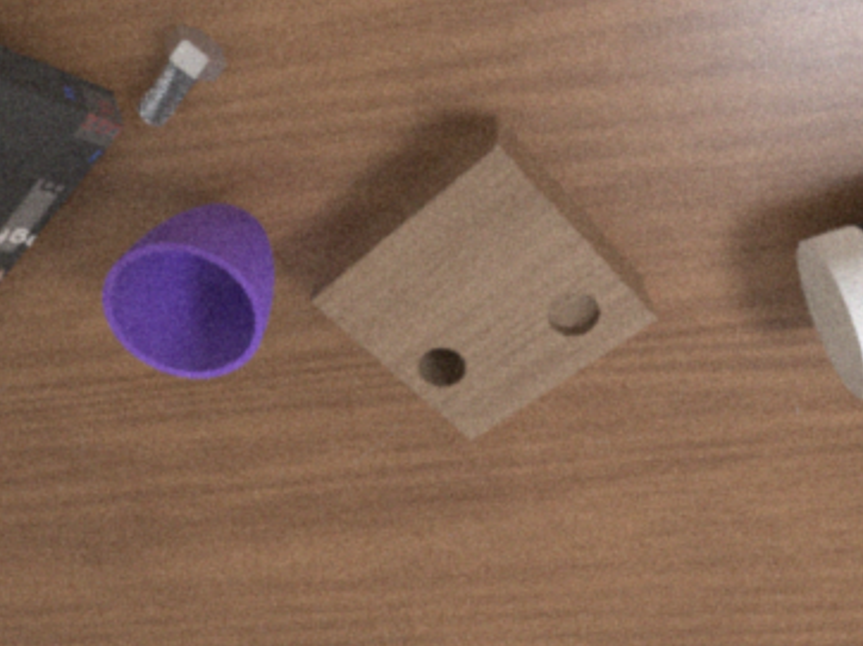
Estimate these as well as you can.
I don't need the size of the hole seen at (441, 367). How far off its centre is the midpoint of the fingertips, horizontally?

4.6 cm.

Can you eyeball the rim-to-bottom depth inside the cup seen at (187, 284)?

4.2 cm.

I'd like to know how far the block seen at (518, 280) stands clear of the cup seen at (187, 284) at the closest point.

1.2 cm.

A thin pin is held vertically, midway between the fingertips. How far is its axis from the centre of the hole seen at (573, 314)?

4.5 cm.

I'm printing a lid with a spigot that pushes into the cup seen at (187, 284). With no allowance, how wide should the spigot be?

4.5 cm.

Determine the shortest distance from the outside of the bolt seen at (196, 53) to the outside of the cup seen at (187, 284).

2.8 cm.

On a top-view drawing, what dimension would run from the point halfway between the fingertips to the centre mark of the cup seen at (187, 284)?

8.5 cm.

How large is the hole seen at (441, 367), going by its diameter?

1.7 cm.

